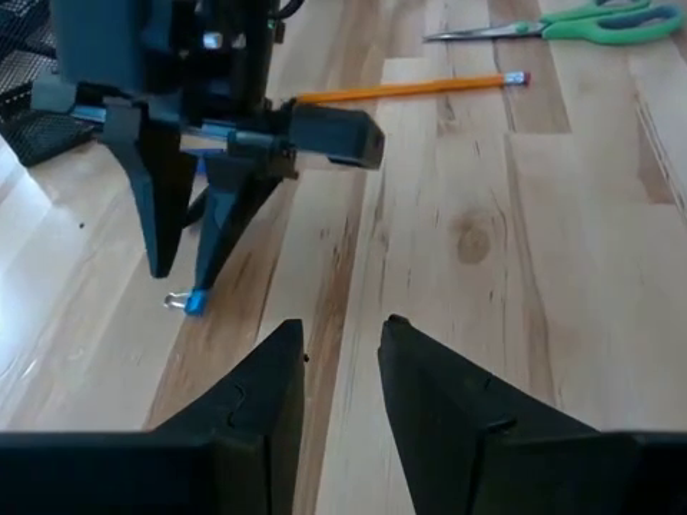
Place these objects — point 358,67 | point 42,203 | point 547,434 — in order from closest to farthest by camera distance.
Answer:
point 547,434 < point 42,203 < point 358,67

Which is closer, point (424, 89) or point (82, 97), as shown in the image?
point (82, 97)

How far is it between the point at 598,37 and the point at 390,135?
0.621 feet

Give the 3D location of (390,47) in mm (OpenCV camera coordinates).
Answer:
(39, -180, 403)

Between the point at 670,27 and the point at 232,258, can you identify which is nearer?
the point at 232,258

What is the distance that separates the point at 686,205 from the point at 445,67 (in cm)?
19.4

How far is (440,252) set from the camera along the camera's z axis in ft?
0.855

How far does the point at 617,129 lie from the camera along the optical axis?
0.313 metres

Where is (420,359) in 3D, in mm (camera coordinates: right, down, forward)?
(13, 18, 83)

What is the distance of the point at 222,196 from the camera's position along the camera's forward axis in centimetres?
22.8

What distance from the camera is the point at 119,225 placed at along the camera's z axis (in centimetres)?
29.2

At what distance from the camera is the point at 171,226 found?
238mm

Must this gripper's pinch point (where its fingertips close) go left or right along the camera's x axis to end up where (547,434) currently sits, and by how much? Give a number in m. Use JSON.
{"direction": "right", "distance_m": 0.024}

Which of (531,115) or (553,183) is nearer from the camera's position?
(553,183)

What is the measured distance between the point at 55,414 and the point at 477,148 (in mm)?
289

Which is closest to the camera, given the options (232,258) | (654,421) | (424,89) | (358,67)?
(654,421)

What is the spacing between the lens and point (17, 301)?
259mm

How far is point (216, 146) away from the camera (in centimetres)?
22.4

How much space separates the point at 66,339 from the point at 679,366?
0.298 m

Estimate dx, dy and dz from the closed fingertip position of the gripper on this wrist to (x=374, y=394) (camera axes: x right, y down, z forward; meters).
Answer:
(0.012, 0.042, 0.103)

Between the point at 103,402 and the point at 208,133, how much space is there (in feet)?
0.458

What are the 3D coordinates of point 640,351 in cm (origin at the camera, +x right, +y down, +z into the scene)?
(13.3, 4.2, 21.8)

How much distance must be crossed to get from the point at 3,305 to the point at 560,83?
40.0 centimetres

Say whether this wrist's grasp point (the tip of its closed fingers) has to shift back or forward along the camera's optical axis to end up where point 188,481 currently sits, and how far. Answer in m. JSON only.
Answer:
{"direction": "back", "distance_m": 0.075}

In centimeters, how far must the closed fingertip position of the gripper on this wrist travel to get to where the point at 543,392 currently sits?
13.6

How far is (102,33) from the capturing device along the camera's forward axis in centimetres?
16.3

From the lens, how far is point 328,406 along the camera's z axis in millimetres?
210
